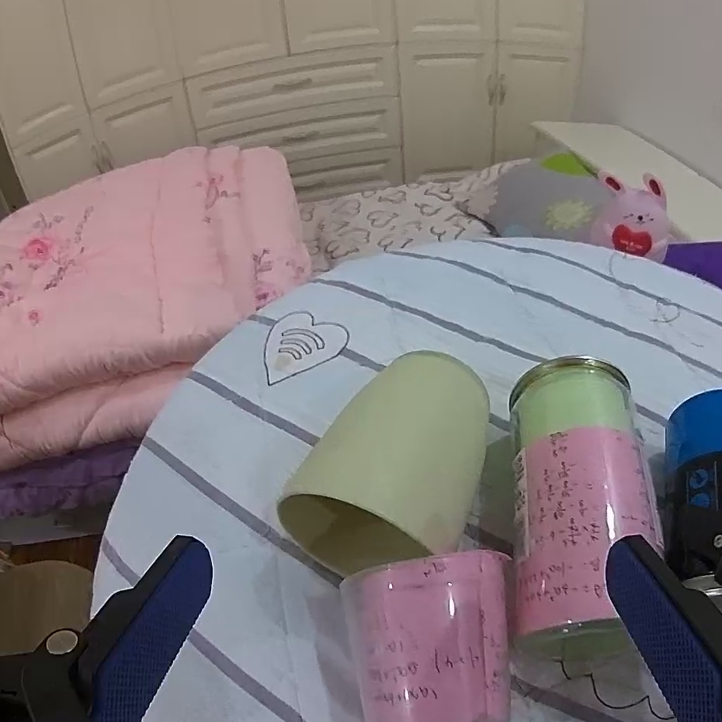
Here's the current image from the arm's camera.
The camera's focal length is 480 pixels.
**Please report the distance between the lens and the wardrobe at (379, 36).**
137.7 centimetres.

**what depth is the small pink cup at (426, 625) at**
15.3 centimetres.

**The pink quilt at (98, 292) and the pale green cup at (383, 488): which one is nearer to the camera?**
The pale green cup.

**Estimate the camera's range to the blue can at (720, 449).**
19.5 centimetres.

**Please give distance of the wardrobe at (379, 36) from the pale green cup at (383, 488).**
182.4 centimetres.

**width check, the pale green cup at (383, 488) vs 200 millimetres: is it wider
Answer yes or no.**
No.

